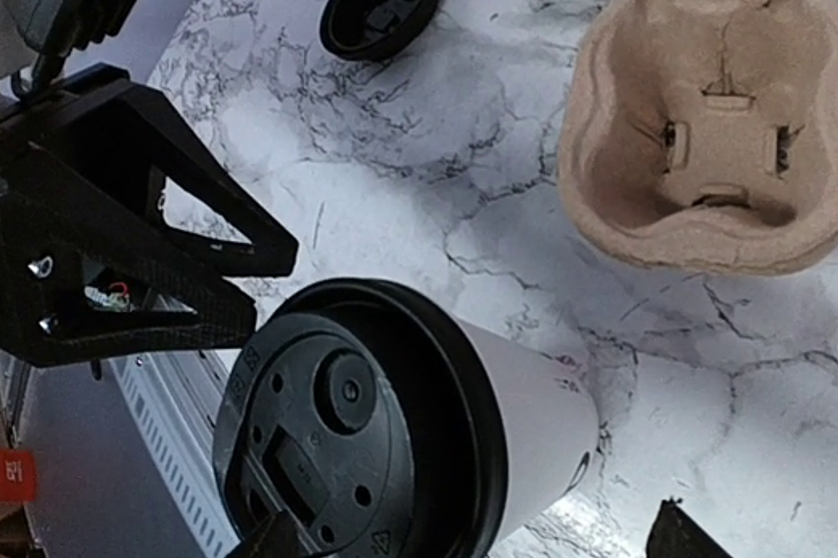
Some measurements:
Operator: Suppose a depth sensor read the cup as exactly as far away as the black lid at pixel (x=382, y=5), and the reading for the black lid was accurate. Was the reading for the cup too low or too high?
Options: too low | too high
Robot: too high
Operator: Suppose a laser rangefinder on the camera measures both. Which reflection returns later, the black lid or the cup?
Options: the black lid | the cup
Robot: the black lid
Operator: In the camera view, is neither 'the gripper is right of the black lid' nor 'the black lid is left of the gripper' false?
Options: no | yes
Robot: yes
